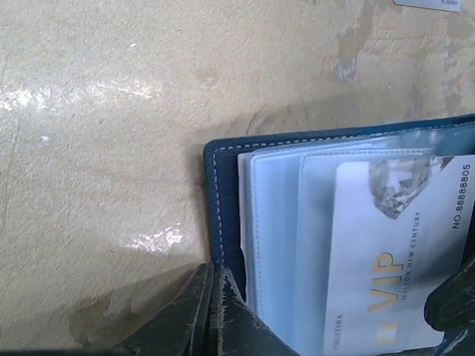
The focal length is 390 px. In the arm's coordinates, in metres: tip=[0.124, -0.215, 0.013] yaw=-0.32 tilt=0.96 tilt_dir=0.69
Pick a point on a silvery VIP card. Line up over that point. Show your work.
Silvery VIP card: at (402, 211)
Going straight down, the gripper lands at: (208, 273)
Gap right in the image ≈ 0.049 m
Gap up in the image ≈ 0.026 m
Image right, in the arm's axes = (cos(yaw), sin(yaw)) = (cos(-0.32), sin(-0.32)) = (0.949, -0.315)
Image up, in the arm's axes = (-sin(yaw), cos(yaw)) = (0.315, 0.949)
Move = gap right × image right + gap up × image up = 0.049 × (0.949, -0.315) + 0.026 × (0.315, 0.949) = (0.055, 0.009) m
Target = tip + move = (0.124, -0.215) + (0.055, 0.009) = (0.179, -0.206) m
Length of the move = √(0.055² + 0.009²) = 0.056 m
Lined up to begin with (within 0.02 m)? 0.056 ≥ 0.02, so no
